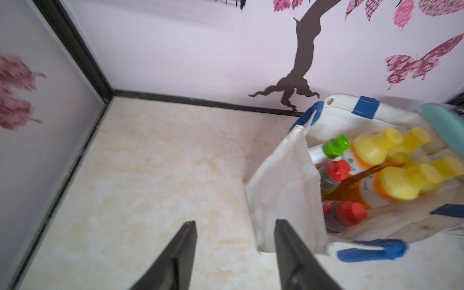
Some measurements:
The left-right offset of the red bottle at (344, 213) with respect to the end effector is 157 mm to the right.
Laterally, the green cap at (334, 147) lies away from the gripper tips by 175 mm to the right.
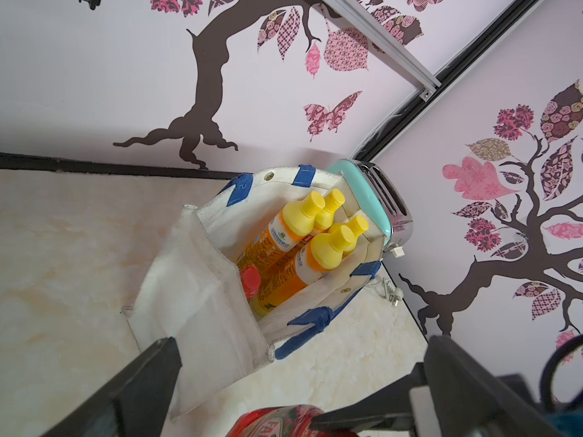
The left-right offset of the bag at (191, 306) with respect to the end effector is 113 mm to the left.
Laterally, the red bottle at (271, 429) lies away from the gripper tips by 22 mm to the left.
